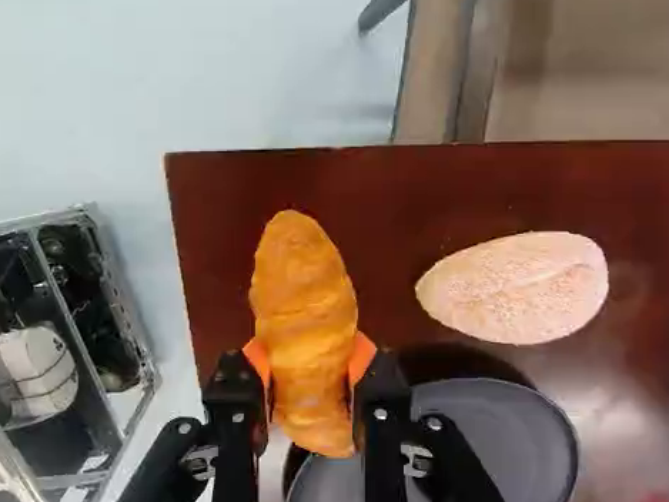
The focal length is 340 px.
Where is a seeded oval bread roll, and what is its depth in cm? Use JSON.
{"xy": [525, 288], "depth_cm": 18.1}
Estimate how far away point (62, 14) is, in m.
0.773
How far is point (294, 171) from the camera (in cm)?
20.4
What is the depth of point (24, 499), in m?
0.510
